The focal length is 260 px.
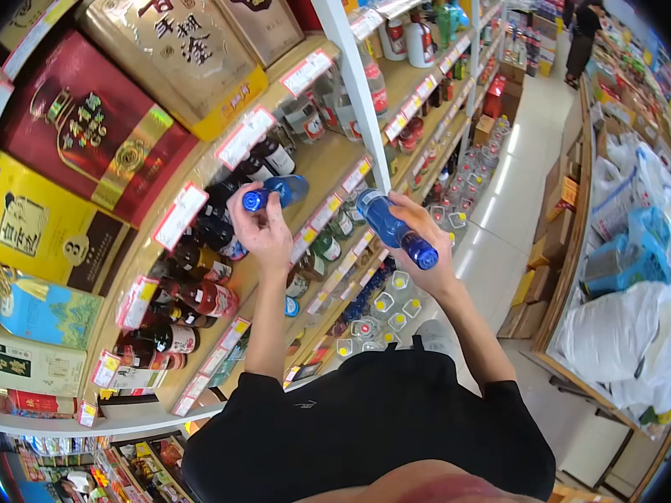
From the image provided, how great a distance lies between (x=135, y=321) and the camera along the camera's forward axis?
0.940ft

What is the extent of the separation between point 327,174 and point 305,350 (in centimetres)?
79.9

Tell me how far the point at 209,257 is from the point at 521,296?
1.67m

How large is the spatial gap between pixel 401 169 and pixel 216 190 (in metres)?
0.64

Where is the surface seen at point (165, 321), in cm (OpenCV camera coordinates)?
(-37.0, 15.0, 46.1)

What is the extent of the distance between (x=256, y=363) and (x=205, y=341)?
0.615 ft

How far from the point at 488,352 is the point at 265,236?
1.385 ft

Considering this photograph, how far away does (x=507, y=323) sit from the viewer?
52.78 inches

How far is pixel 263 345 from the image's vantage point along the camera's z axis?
17.17 inches

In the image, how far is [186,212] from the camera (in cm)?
29.2

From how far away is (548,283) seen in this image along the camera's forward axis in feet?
3.42

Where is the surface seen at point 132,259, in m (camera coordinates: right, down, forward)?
(-0.271, 0.009, 0.269)

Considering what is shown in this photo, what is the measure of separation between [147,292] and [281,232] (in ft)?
0.73

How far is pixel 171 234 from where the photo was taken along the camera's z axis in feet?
0.95

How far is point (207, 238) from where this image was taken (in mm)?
518

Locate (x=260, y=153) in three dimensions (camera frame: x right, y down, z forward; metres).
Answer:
(-0.167, -0.221, 0.539)

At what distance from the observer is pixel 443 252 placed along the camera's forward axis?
0.36 metres

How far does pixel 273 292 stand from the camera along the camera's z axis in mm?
428
